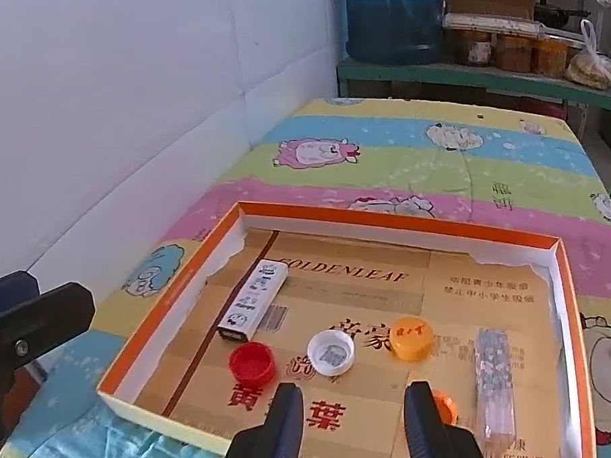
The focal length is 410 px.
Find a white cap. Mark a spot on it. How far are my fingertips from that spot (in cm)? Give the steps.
Where the fingertips would meet: at (359, 401), depth ≈ 12.9 cm
White cap: at (331, 353), depth ≈ 27.6 cm
Forward = object depth − fingertip depth = 27.6 − 12.9 = 14.7 cm
Right of the fingertips ≈ -1.7 cm
Down from the fingertips ≈ 0.8 cm
Distance = √(forward² + right² + down²) = √(14.7² + (-1.7)² + 0.8²) = 14.8 cm
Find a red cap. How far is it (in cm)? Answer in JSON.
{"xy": [254, 361], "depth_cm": 27.6}
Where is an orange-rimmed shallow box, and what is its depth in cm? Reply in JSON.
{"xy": [178, 285], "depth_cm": 31.0}
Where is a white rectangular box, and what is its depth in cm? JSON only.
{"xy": [254, 300], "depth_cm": 30.9}
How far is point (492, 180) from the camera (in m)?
0.477
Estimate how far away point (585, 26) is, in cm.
78.4
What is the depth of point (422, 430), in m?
0.096
